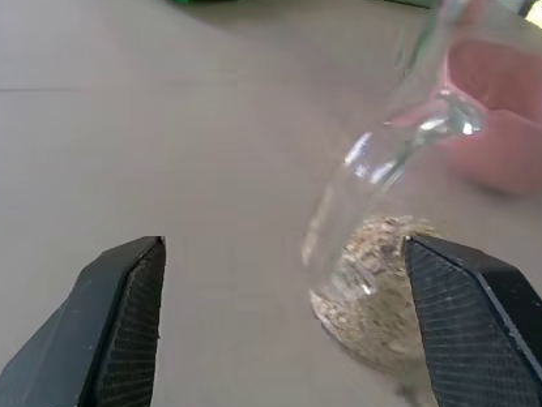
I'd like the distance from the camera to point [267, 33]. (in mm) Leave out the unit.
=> 402
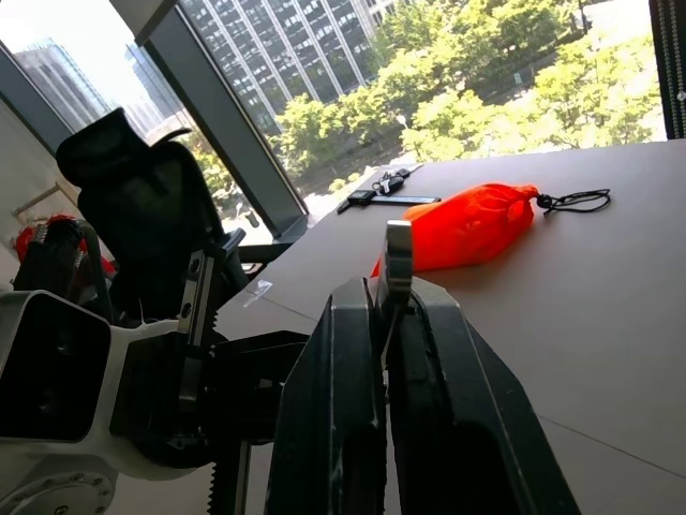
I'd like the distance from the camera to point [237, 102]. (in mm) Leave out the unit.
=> 1174
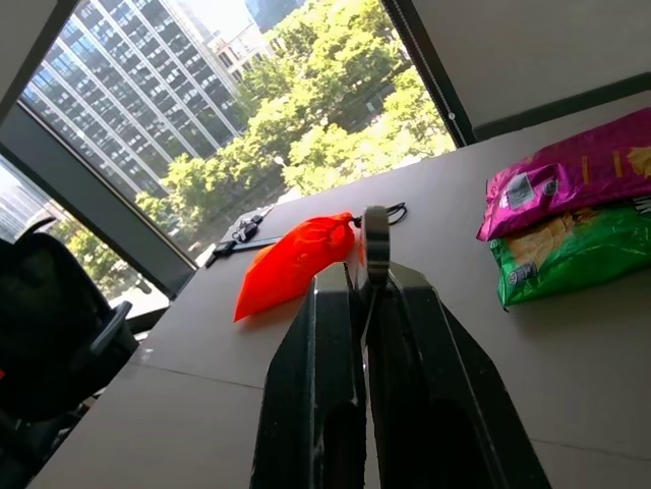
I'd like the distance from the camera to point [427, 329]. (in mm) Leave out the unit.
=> 68
